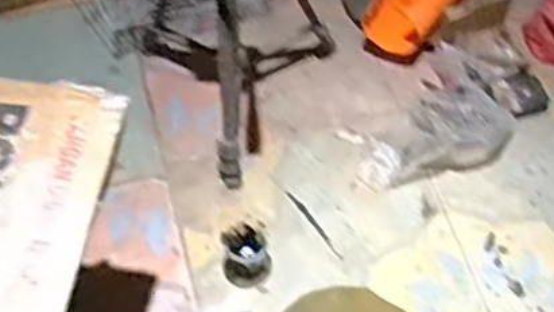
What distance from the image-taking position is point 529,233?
119.4 cm

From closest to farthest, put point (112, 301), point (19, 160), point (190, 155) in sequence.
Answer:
point (19, 160) < point (112, 301) < point (190, 155)

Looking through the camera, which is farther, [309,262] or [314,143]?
[314,143]

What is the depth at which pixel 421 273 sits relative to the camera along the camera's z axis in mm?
1146

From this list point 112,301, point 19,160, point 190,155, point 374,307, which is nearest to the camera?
point 374,307

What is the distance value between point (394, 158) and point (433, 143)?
2.60 inches

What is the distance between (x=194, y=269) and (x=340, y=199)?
0.25m

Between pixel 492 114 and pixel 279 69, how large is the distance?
0.36 meters

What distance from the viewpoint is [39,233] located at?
722 mm

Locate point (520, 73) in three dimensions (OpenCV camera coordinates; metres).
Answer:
(0.405, -0.137, 1.299)

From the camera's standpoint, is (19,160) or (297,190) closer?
(19,160)

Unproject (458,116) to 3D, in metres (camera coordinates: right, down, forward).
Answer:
(0.284, -0.062, 1.228)

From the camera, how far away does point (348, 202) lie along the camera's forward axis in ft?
4.04

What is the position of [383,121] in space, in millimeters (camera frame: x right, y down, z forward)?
(172, -56, 1278)

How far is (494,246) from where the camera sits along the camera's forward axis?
1180 millimetres

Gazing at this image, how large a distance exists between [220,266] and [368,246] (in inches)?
8.73

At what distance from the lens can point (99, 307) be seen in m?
1.13

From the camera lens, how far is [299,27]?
132.7 centimetres

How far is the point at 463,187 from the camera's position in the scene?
48.15 inches

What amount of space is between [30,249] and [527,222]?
0.77 m

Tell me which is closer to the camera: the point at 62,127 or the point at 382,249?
the point at 62,127

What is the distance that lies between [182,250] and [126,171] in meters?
0.17

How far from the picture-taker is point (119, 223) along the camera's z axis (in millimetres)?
1233
